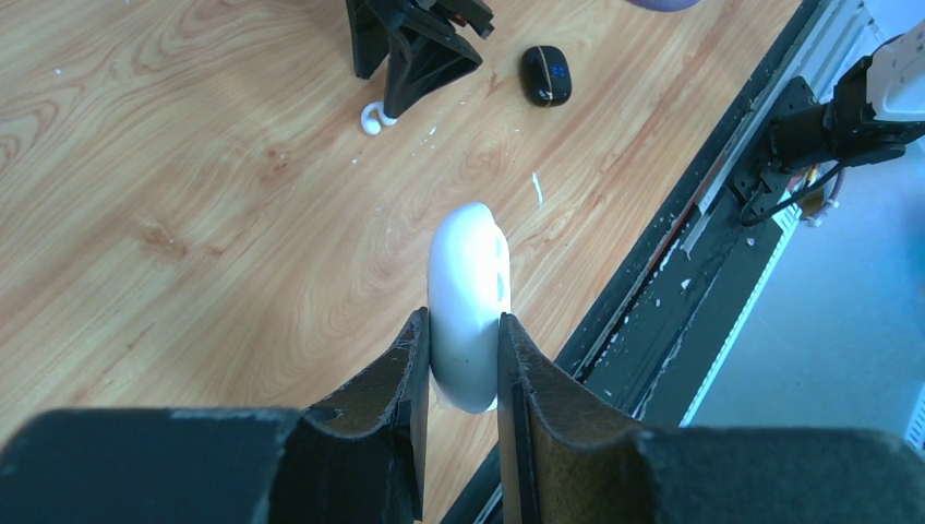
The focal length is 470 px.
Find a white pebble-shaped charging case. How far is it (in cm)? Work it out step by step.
Location: (470, 255)
Edge pixels: (469, 204), (469, 412)
Size in the image = 412 - 204 = 208 px
True size: about 6.4 cm
Distance from the camera = focal length * true size / size in the image = 470 * 6.4 / 208 = 14.5 cm
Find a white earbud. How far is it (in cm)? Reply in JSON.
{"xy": [368, 120], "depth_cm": 35.7}
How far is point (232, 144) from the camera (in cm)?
32.5
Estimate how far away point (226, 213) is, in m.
0.321
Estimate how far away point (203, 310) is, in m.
0.311
